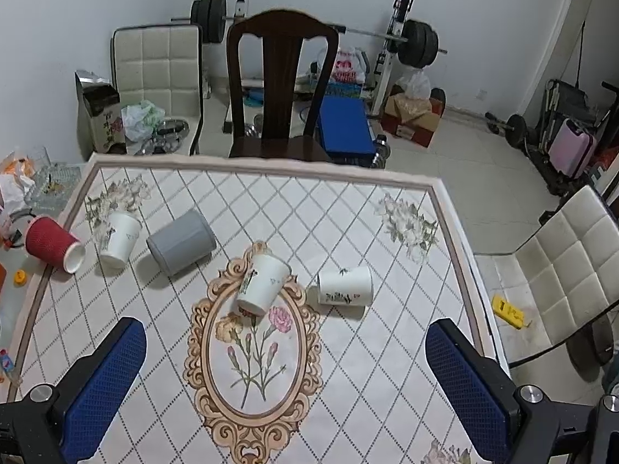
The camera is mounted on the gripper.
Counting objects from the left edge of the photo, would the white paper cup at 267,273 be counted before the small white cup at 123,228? no
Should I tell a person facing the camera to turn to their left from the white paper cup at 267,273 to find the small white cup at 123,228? no
